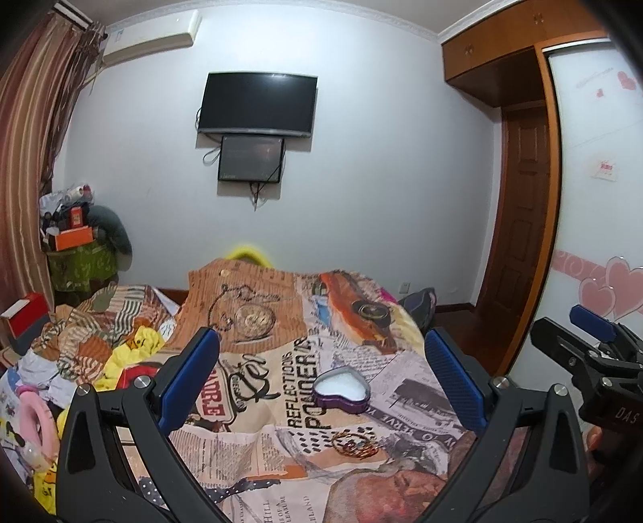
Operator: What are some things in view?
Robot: TV, air conditioner, curtain, bed, heart-shaped box, door
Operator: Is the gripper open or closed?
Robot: The gripper is open.
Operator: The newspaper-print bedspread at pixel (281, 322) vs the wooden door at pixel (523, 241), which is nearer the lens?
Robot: the newspaper-print bedspread
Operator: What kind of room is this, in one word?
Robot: Bedroom
